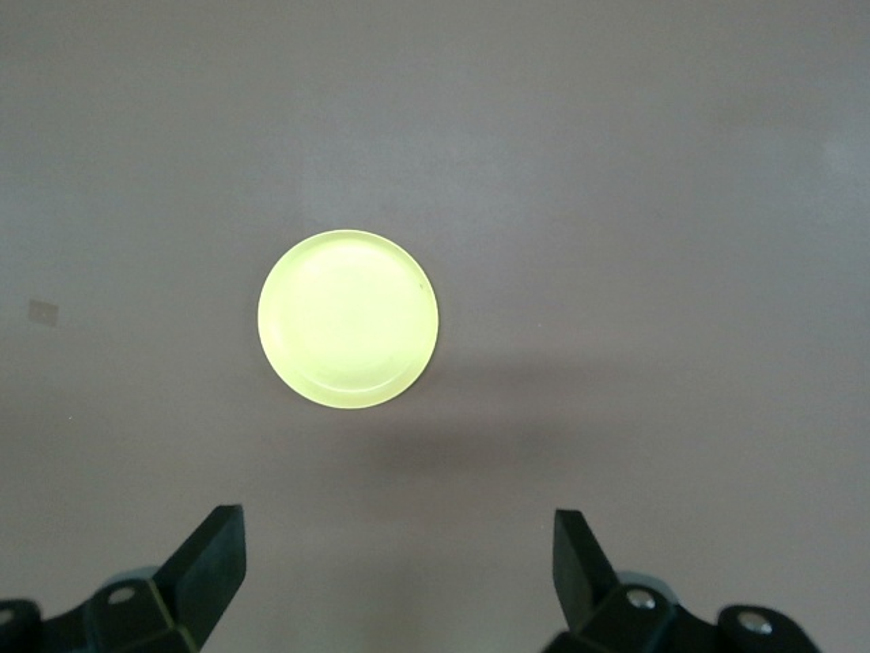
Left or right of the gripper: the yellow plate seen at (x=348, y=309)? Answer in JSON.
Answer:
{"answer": "left"}
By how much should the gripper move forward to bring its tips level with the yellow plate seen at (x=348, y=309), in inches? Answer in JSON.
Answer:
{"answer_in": 15.7}
